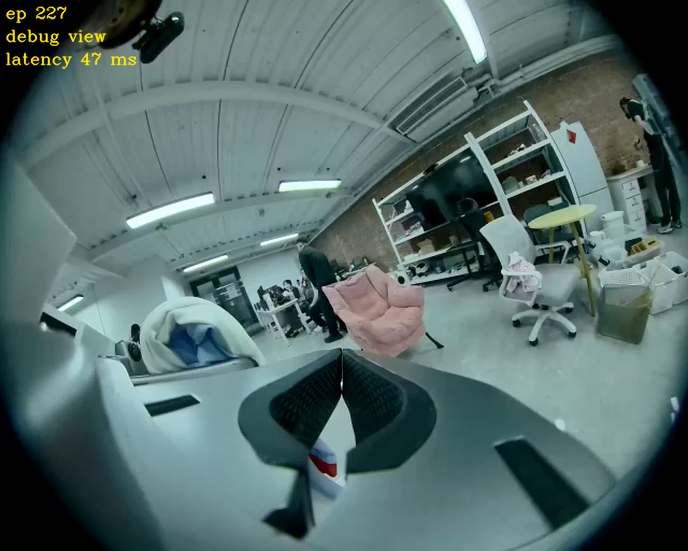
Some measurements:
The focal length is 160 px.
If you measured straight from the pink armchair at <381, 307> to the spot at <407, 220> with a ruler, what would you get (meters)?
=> 2.50 m
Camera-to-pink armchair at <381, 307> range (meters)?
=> 1.49 m
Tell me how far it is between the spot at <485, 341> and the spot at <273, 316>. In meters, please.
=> 3.05 m
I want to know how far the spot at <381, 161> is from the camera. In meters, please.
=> 3.19 m
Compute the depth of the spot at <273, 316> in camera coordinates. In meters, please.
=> 2.82 m
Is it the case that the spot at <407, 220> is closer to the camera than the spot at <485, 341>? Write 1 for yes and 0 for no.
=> 0
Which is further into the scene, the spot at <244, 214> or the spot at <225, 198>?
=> The spot at <244, 214>
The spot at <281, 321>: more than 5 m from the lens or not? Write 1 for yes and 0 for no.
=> 0
